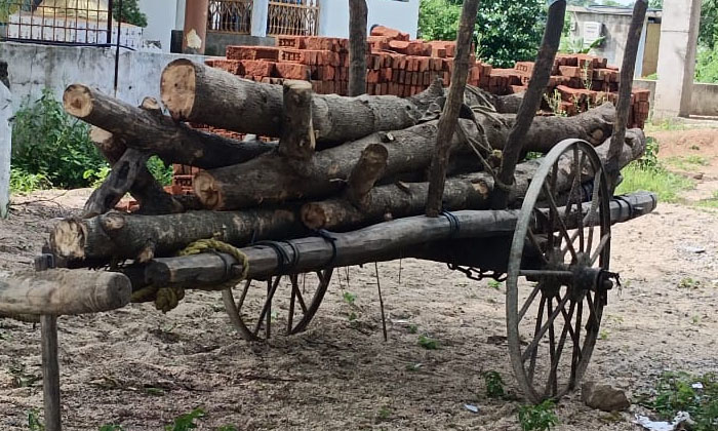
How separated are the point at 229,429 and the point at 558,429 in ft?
5.76

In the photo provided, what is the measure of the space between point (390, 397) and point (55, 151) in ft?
24.3

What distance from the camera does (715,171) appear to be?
54.7ft

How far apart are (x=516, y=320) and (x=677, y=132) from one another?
585 inches

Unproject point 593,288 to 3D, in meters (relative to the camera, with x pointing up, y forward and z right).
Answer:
(-0.39, 5.70, 1.23)

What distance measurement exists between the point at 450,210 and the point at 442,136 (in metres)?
0.44

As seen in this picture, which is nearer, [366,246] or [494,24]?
[366,246]

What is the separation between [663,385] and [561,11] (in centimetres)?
229

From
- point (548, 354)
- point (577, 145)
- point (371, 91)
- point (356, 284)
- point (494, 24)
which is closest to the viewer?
point (577, 145)

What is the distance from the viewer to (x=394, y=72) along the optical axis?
34.0 ft

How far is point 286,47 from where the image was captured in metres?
10.3

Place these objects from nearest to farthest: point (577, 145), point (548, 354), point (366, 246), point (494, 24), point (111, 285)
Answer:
point (111, 285)
point (366, 246)
point (577, 145)
point (548, 354)
point (494, 24)

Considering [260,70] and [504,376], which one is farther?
[260,70]

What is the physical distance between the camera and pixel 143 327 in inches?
259

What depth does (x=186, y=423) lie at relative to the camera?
4.44m

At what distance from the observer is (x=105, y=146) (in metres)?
4.19

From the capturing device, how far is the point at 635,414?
5730 millimetres

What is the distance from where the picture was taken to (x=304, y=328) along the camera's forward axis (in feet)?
22.2

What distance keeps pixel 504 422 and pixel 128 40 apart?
11.8 metres

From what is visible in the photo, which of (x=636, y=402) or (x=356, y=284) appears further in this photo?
(x=356, y=284)

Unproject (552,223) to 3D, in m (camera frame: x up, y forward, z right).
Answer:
(-0.04, 5.68, 1.01)

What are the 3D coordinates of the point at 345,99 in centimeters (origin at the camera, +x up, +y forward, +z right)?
(55, 510, -7)

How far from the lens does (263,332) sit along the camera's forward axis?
680 cm
